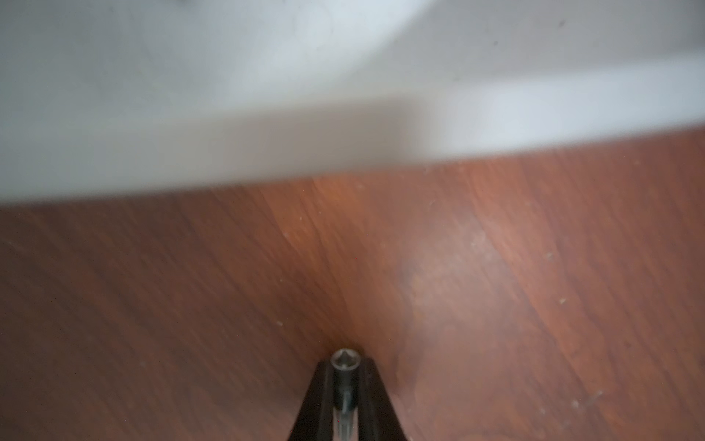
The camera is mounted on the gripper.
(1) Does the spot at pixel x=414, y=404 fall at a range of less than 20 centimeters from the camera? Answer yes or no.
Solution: Yes.
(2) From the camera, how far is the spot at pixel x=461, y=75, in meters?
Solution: The camera is 0.078 meters from the spot at pixel x=461, y=75.
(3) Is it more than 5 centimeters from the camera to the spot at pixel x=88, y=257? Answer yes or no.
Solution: Yes.
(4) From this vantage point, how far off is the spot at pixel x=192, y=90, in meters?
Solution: 0.080 meters.
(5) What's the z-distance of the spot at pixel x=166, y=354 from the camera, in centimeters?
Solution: Approximately 9.8 centimeters.
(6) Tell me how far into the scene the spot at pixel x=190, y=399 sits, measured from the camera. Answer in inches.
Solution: About 4.0 inches.
